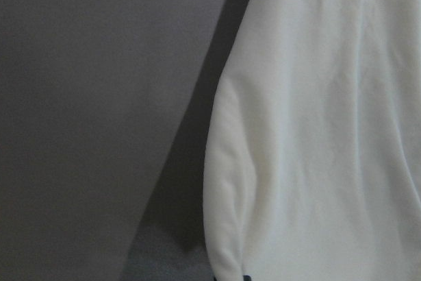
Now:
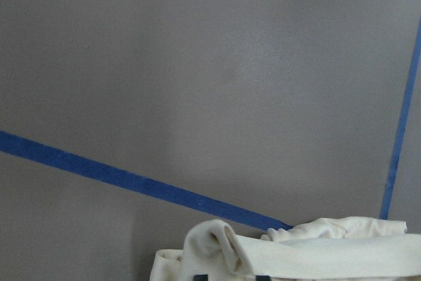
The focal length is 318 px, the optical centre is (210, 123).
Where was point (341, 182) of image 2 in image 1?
out of view
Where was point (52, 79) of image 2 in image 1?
out of view
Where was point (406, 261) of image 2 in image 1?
out of view
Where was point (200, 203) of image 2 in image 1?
out of view
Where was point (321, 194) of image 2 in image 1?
out of view
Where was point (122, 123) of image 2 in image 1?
out of view
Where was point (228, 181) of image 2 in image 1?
out of view
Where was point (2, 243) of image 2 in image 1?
out of view
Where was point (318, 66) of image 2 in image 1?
out of view
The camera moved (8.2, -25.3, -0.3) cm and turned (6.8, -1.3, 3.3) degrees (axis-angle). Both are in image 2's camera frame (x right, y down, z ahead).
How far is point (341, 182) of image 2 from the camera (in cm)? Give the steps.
In image 1: out of view, so can't triangulate
Depth: about 25.5 cm
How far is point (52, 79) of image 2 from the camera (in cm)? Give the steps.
In image 1: out of view, so can't triangulate
Depth: about 17.6 cm
